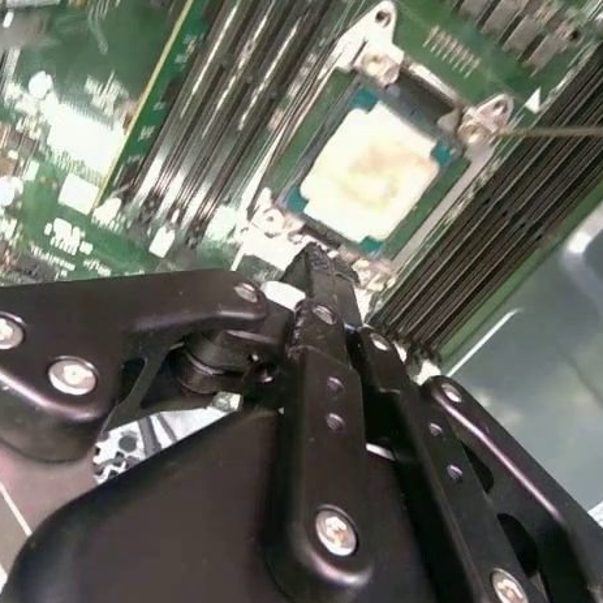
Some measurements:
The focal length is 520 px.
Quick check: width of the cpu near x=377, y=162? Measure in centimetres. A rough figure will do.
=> 4 centimetres or so.
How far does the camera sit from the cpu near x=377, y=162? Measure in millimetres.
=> 195 millimetres or so.
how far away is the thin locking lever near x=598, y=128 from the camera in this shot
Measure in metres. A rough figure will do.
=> It's about 0.20 metres away.
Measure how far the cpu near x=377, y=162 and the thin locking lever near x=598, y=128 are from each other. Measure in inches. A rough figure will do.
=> About 3 inches, straight-line.
